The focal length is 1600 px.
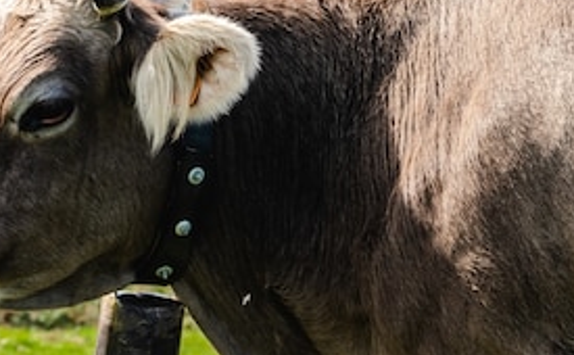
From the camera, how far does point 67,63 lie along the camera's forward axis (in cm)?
601

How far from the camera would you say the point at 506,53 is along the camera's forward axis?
5.91 meters

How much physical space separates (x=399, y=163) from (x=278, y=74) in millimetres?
690

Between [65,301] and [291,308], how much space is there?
91 cm

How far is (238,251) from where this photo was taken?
6.39 m

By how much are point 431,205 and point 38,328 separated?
2088 centimetres

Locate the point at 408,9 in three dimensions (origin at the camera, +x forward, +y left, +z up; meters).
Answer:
(6.47, -0.48, 0.67)

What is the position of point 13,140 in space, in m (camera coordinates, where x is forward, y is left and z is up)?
(5.99, 1.03, 0.14)

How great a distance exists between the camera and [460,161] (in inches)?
226

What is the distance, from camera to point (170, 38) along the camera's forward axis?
5.99m

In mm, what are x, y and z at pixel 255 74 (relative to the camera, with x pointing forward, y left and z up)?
(6296, 123, 406)

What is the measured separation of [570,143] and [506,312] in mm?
624

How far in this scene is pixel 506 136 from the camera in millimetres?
5653

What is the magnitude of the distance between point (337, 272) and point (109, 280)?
962 mm

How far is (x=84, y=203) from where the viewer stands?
6.10 meters

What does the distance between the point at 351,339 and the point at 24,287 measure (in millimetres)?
1286

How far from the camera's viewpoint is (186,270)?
255 inches

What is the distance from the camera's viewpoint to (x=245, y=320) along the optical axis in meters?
6.50
